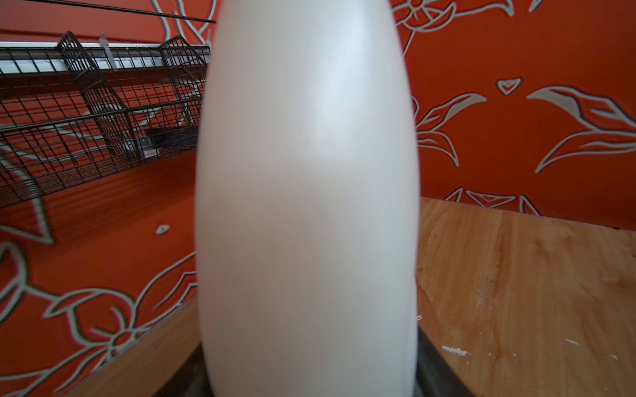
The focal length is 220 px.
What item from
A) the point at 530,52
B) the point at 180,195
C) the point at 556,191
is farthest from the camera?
the point at 556,191

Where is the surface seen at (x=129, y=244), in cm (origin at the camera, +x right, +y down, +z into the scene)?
(-31.6, 8.1, 36.5)

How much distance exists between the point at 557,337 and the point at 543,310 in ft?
0.12

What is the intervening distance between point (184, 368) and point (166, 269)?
449 millimetres

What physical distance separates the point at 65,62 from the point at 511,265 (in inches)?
27.26

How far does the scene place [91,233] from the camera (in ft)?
1.08

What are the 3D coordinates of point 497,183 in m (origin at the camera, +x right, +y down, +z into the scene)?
(0.454, -0.021, 0.576)

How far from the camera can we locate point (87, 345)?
1.114ft

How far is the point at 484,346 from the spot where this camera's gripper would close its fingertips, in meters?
0.31

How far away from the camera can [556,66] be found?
0.44 metres

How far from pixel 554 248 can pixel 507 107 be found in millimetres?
295

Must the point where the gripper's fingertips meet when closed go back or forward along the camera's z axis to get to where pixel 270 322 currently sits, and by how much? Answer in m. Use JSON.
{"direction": "back", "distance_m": 0.049}

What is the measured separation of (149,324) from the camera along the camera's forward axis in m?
0.40

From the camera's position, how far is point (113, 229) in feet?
1.14

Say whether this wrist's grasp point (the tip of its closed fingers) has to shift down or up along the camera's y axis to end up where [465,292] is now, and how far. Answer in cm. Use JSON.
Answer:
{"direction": "down", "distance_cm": 9.9}

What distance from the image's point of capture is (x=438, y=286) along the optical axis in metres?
0.37

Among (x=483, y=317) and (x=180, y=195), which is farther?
(x=180, y=195)

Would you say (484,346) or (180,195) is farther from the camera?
(180,195)

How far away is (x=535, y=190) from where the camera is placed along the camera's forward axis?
535 mm

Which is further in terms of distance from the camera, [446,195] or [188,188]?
[446,195]

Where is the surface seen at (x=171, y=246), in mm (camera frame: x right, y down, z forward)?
(-281, 96, 414)

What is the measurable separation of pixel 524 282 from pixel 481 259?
6.4cm

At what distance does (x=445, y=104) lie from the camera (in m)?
0.58

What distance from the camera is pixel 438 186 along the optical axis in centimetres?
67.0

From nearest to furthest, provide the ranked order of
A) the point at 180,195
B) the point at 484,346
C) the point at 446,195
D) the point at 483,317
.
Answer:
1. the point at 484,346
2. the point at 483,317
3. the point at 180,195
4. the point at 446,195

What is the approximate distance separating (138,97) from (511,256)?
676 mm

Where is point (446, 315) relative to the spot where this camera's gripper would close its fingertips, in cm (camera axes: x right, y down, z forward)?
(18.2, 11.9, 23.0)
